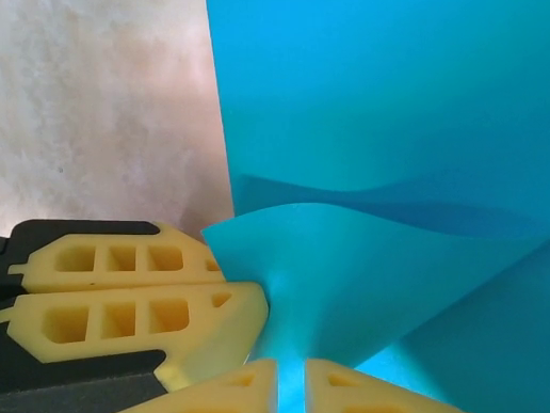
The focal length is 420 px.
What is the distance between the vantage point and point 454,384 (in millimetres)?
92

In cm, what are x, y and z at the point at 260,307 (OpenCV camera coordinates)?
(-0.4, 2.7, 11.3)

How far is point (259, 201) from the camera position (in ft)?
0.39

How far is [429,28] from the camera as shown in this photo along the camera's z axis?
79 millimetres

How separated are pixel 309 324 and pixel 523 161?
61mm

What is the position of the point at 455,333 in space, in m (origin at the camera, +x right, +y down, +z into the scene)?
(0.039, 0.027, 0.088)

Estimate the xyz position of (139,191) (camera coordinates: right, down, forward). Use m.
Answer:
(-0.053, -0.006, 0.164)

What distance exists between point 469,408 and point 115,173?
148 mm

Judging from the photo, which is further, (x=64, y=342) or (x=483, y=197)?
(x=64, y=342)

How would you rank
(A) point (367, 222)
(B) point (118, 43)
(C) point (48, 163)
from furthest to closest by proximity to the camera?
1. (C) point (48, 163)
2. (B) point (118, 43)
3. (A) point (367, 222)

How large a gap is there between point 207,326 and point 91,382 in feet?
0.09

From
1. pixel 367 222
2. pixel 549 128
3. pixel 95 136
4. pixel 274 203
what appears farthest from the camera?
pixel 95 136

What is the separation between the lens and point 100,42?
158 millimetres

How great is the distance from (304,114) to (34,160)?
0.603 ft

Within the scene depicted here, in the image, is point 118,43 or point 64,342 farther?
point 118,43

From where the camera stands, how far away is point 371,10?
0.282ft

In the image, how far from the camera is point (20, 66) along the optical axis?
0.21 m

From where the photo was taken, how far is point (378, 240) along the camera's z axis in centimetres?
8.9

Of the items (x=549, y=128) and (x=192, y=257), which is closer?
(x=549, y=128)

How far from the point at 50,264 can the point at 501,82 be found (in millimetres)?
111

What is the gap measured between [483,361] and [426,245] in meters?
0.03

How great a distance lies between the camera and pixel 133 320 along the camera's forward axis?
0.348ft

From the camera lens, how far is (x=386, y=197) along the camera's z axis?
9.1 centimetres
